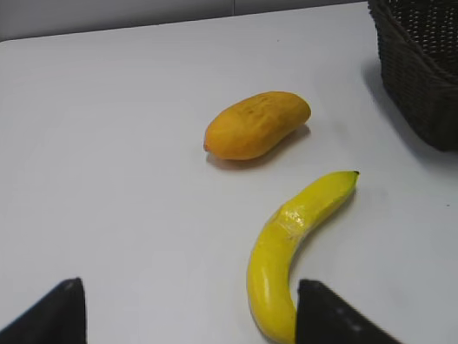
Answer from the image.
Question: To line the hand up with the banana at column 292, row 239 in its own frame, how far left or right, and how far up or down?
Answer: Move the gripper 0.085 meters to the right and 0.080 meters down.

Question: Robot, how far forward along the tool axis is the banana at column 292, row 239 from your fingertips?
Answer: Still 0.210 meters.

